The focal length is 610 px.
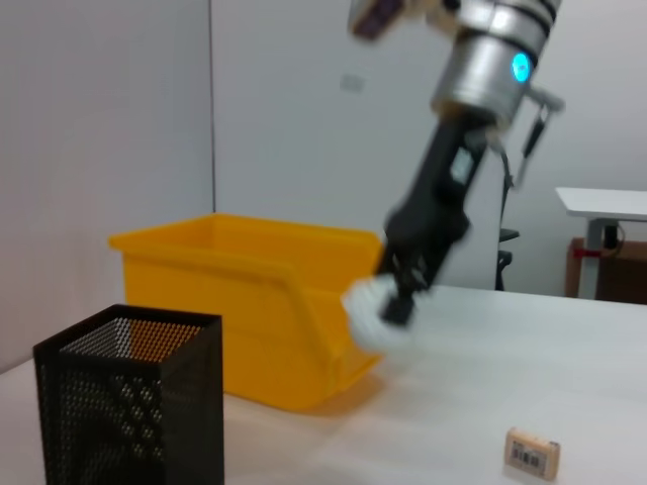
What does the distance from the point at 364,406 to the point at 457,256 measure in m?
0.391

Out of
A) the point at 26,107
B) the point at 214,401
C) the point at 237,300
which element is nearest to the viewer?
the point at 214,401

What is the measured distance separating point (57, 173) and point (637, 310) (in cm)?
64.4

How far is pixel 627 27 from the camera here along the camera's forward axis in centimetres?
238.1

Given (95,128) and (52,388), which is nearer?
(52,388)

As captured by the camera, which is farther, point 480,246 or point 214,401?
point 480,246

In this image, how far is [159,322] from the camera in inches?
14.68

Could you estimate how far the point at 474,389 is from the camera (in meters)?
0.515

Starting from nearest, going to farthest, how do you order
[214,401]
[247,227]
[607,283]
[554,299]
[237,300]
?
1. [214,401]
2. [237,300]
3. [247,227]
4. [554,299]
5. [607,283]

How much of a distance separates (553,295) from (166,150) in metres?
2.299

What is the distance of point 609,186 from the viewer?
8.292 ft

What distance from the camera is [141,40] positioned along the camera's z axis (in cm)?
68.8

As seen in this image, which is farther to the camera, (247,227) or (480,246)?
(480,246)

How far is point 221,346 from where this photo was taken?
356 mm

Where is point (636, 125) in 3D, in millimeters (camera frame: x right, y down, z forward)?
(1259, -472, 2452)

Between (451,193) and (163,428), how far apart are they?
0.227 metres

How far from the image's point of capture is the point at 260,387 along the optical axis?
478 mm

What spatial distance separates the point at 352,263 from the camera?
553 mm

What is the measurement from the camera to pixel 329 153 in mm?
836

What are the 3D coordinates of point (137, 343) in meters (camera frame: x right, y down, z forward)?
(-0.109, 0.060, 0.378)

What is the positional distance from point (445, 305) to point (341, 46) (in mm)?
356

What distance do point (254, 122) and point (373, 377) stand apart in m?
0.448

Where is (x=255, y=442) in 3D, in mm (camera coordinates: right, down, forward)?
(-43, 137, 431)
